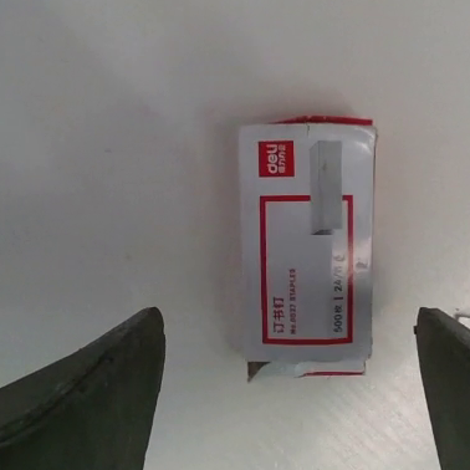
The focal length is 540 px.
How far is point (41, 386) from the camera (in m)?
0.09
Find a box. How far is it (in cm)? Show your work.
Pixel: (306, 156)
Opposite edges: (243, 246), (371, 246)
Span in pixels = 371 - 243 = 128 px
Physical span ~ 3.7 cm
Depth = focal length * physical span / span in pixels = 540 * 3.7 / 128 = 15.6 cm
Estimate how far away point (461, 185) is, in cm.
16.6
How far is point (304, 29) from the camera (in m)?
0.16
